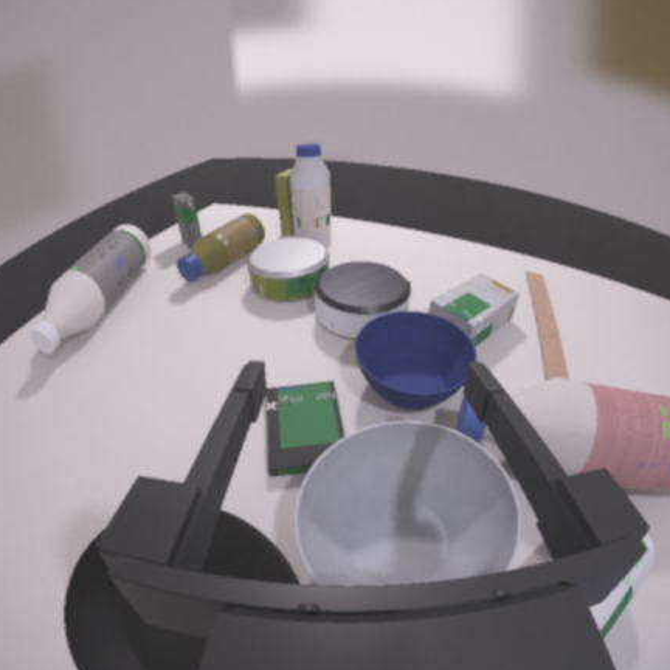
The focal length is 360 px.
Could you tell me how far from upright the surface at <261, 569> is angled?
38°.
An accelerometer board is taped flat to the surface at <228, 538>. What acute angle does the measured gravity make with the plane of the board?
33°.
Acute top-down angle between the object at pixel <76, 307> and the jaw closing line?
88°.
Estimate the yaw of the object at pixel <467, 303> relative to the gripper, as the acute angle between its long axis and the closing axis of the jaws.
37°.
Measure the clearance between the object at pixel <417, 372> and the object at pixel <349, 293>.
0.4 inches.
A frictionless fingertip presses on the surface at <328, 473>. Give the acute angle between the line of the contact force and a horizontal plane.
20°.
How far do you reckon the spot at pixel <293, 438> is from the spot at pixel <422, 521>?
3.7 inches.
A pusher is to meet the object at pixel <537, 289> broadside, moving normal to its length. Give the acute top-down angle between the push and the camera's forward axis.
71°.
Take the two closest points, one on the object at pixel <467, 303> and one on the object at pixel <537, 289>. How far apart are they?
1.0 inches.
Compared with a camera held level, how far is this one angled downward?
40°.
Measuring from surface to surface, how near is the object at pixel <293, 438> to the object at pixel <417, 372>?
0.9 inches.
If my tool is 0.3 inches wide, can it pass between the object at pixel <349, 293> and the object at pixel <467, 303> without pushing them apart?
Yes.
